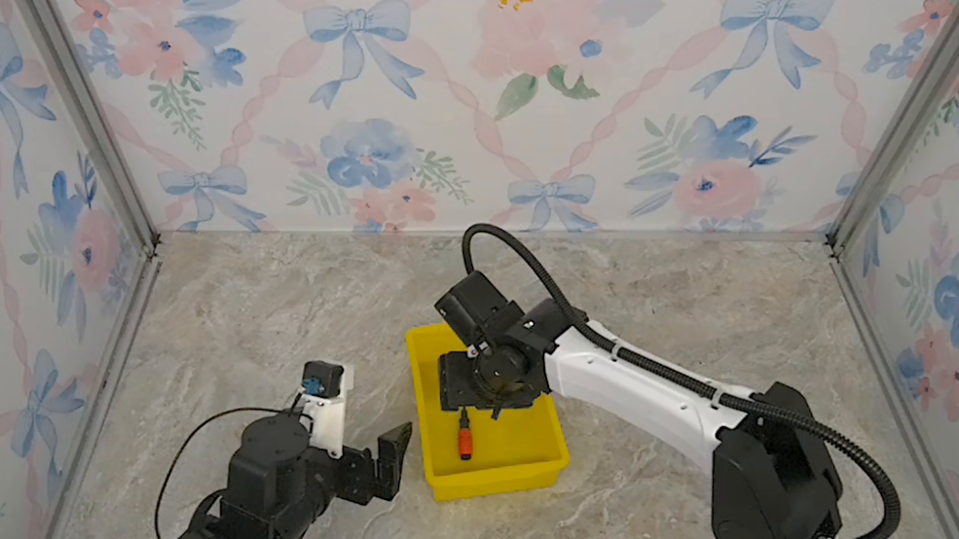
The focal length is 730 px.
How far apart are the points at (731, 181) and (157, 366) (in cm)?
93.9
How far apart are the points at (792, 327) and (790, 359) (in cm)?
6.5
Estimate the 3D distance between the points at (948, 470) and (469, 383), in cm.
70.2
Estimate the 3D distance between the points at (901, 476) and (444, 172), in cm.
77.4
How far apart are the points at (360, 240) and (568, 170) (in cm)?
36.1
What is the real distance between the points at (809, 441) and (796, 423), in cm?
2.0
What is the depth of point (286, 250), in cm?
120.7
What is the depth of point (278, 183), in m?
1.18
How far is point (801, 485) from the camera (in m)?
0.57
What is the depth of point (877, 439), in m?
0.99
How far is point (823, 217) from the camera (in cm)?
123.7
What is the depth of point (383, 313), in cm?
113.1
